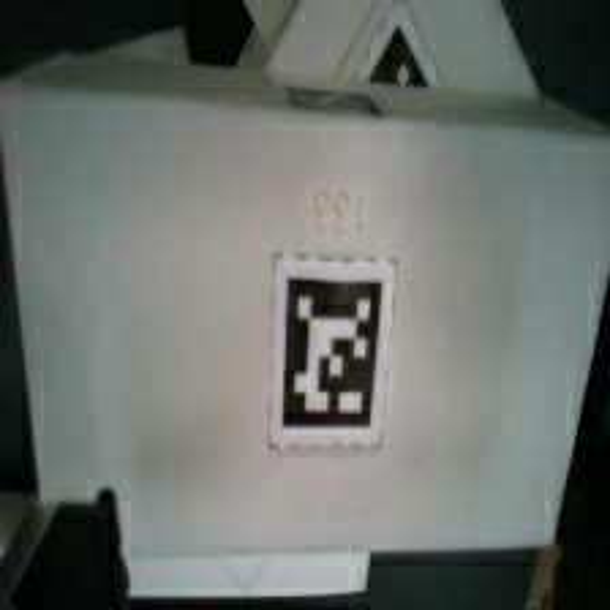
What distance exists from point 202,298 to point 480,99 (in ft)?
0.240

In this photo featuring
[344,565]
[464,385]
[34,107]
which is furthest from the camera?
[344,565]

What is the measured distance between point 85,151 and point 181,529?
0.049 m

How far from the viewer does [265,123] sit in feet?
0.258

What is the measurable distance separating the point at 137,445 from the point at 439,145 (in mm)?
70

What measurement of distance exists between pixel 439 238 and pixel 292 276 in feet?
0.099

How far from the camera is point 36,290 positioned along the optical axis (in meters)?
0.080

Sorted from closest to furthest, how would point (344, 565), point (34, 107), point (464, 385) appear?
point (34, 107) < point (464, 385) < point (344, 565)

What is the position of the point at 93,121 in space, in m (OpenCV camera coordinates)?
(-0.037, -0.018, 0.075)

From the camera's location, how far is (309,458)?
9.5 centimetres

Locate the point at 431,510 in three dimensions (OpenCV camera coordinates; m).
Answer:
(0.029, 0.028, 0.102)

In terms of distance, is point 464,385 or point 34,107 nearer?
point 34,107

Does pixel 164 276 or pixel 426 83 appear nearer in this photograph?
pixel 164 276

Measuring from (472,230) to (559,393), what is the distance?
0.033 m

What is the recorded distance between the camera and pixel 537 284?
9.1cm

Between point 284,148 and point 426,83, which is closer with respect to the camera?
point 284,148

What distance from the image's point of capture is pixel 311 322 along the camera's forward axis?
0.089 meters

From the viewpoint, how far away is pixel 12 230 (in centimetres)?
7.8

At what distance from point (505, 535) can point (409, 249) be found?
51 millimetres

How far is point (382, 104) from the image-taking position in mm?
90

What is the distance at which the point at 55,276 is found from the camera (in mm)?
80

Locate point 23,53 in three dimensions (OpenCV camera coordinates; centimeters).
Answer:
(-14.7, -7.1, 22.1)

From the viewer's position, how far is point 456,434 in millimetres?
98
